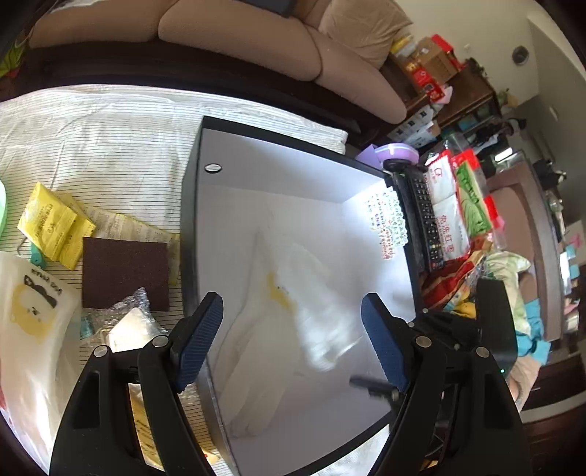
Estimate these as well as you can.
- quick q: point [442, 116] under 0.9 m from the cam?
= No
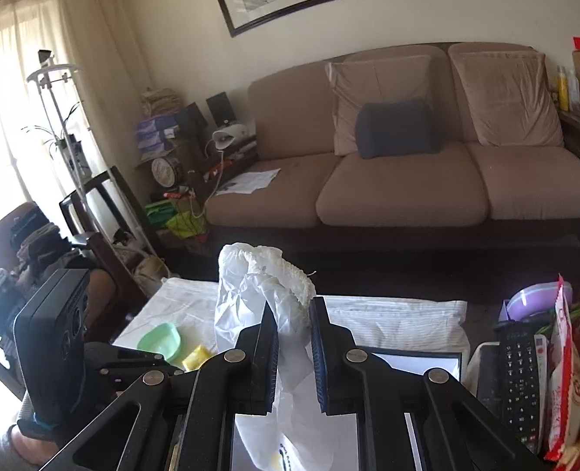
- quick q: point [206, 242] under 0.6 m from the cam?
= No
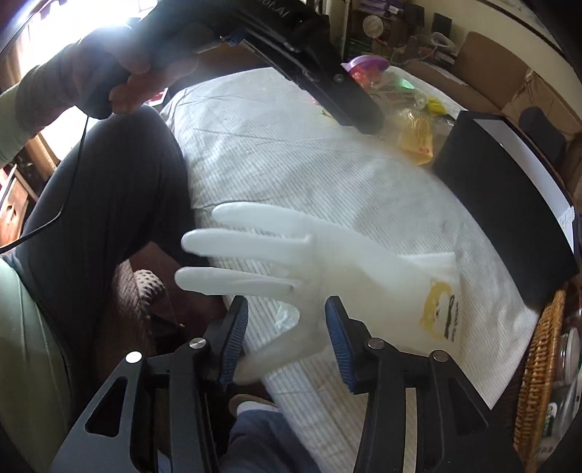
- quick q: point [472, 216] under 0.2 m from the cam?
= No
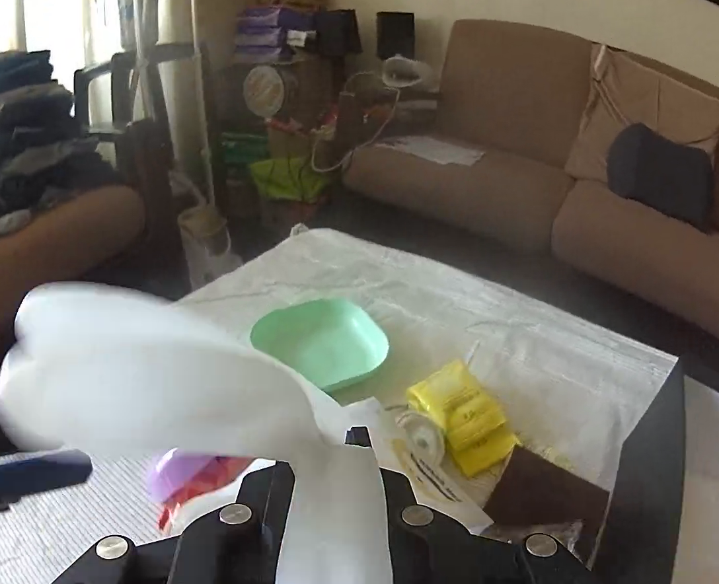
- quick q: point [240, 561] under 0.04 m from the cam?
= No
